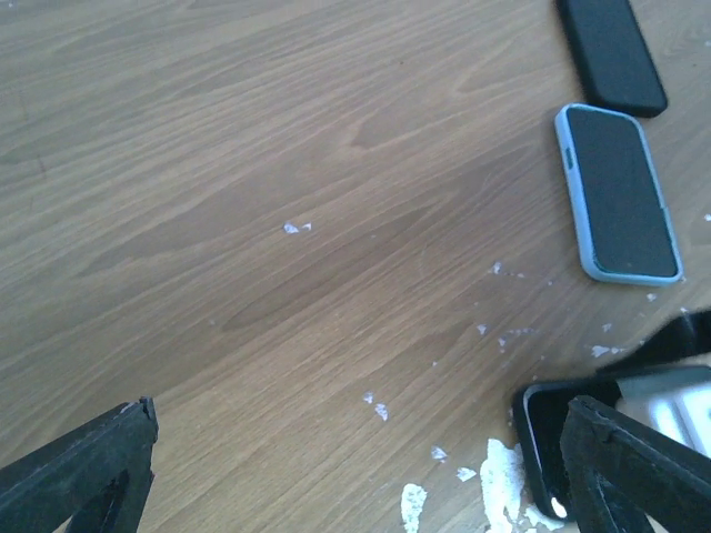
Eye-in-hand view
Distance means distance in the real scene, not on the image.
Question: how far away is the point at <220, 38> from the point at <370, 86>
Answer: 4.7 in

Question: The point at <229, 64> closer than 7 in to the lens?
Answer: no

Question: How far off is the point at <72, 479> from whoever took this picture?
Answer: 2.7 in

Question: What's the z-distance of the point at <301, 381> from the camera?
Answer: 9.7 in

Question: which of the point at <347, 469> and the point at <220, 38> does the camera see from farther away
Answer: the point at <220, 38>

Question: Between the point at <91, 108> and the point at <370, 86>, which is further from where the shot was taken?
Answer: the point at <370, 86>

